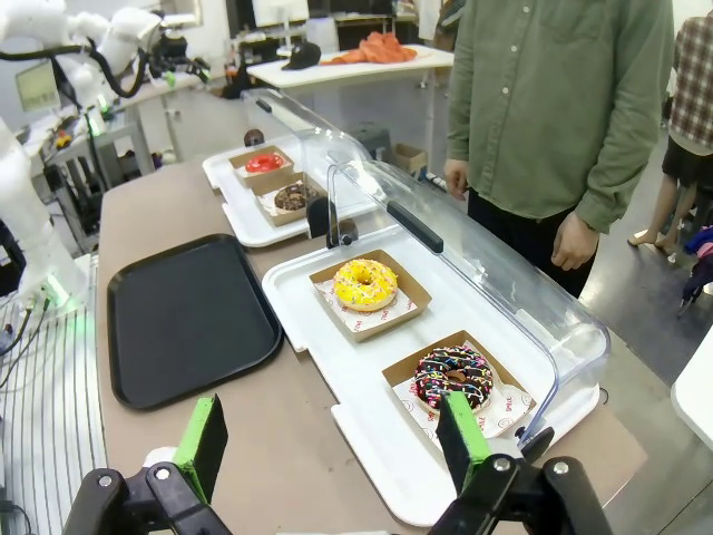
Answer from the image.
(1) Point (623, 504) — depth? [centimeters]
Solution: From where the picture was taken, point (623, 504) is about 95.1 cm away.
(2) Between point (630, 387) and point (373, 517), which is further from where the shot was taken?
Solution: Between point (373, 517) and point (630, 387), the greater distance from the camera belongs to point (630, 387).
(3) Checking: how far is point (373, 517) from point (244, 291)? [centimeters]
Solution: Straight-line distance, point (373, 517) to point (244, 291): 38.8 cm.
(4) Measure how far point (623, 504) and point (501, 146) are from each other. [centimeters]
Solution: distance from point (623, 504) to point (501, 146) is roughly 117.6 cm
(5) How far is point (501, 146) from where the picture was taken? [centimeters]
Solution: The z-distance from the camera to point (501, 146) is 63.7 cm.
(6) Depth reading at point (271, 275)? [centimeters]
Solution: Point (271, 275) has a depth from the camera of 61.4 cm.
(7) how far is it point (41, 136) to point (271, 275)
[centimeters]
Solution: Between point (41, 136) and point (271, 275), the distance is 242.9 cm.
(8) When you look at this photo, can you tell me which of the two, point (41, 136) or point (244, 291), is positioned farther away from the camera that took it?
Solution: Ranking point (41, 136) and point (244, 291) by depth, the farther comes out as point (41, 136).
